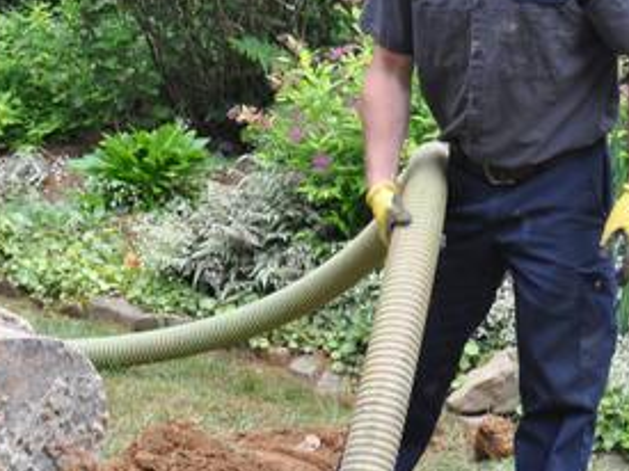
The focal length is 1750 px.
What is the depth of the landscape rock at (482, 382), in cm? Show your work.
Edges: (446, 400), (520, 399)
Actual size: about 24.9 cm
Apparent size = sqrt((520 - 446)^2 + (400 - 399)^2) = 74 px
Distance from the camera = focal length * actual size / apparent size = 1750 * 24.9 / 74 = 588.9 cm
